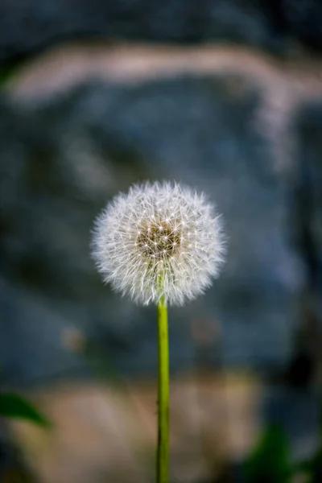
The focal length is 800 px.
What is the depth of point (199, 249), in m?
0.282
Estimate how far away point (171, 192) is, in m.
0.289
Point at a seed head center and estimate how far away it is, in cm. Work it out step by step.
Pixel: (158, 239)
Edges: (137, 235), (179, 243)
Size in the image = sqrt((179 - 137)^2 + (243 - 235)^2) = 43 px
Actual size: about 1.5 cm
Distance from the camera = focal length * actual size / size in the image = 800 * 1.5 / 43 = 27.9 cm
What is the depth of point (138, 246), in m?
0.279
